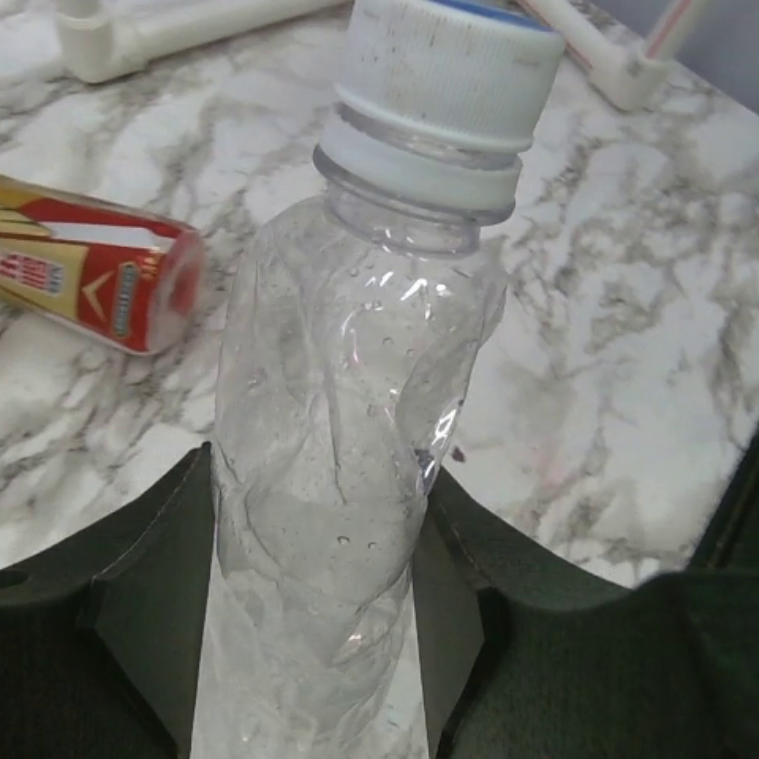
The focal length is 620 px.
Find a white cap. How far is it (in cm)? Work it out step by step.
Location: (451, 71)
Endpoints: (344, 66), (533, 129)
Apparent span = sqrt((533 - 344)^2 + (129 - 66)^2) = 199 px
Actual span ≈ 2.7 cm
Distance from the camera = focal length * actual span / apparent span = 620 * 2.7 / 199 = 8.4 cm
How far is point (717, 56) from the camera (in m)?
0.58
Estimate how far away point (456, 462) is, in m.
0.35
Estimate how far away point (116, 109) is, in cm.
41.8
